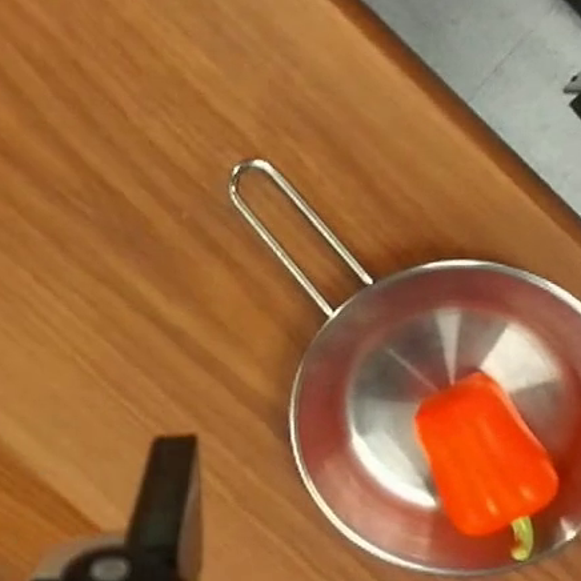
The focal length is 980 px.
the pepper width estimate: 1.9 inches
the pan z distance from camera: 16.7 inches
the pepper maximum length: 2.9 inches
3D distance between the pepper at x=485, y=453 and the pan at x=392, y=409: 2.0 inches
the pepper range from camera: 15.2 inches
